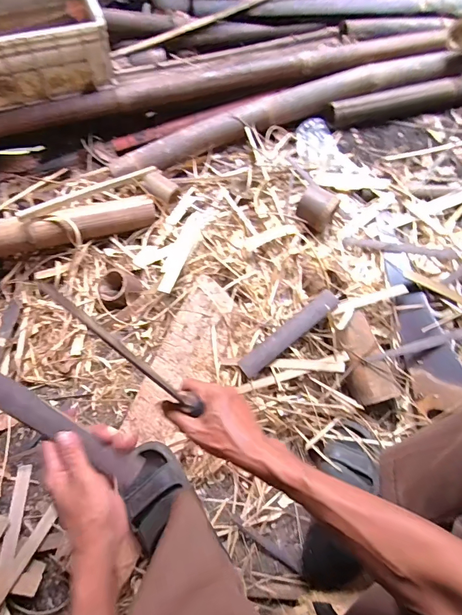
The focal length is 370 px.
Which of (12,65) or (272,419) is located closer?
(272,419)

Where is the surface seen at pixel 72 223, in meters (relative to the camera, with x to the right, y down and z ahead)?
(-0.337, -0.178, 0.790)

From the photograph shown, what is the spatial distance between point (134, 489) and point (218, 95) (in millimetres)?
965

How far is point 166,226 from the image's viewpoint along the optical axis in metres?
0.890

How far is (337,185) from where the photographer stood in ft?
3.021

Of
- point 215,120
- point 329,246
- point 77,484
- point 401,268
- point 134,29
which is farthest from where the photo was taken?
point 134,29

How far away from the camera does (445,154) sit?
1.006m

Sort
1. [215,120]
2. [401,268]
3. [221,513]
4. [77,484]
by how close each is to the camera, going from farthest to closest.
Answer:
[215,120] → [401,268] → [221,513] → [77,484]

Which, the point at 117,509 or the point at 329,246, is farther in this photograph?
the point at 329,246

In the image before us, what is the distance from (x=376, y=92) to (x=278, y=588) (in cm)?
115.6

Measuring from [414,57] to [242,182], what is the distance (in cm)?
61.4

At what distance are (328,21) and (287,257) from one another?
83.2 centimetres

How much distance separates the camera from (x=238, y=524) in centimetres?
63.8

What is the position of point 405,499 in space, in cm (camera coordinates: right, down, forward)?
(21.9, 24.1, 46.7)

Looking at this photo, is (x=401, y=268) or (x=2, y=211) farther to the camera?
(x=2, y=211)

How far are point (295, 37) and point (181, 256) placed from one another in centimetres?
79.5

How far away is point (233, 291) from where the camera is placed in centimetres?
77.5

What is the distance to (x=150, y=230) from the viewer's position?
875 mm

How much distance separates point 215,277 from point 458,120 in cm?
83.2

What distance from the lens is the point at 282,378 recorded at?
0.699 meters

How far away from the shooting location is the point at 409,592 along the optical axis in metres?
0.326

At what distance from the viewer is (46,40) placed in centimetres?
82.7

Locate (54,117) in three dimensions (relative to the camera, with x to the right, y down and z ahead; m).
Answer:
(-0.446, -0.482, 0.943)
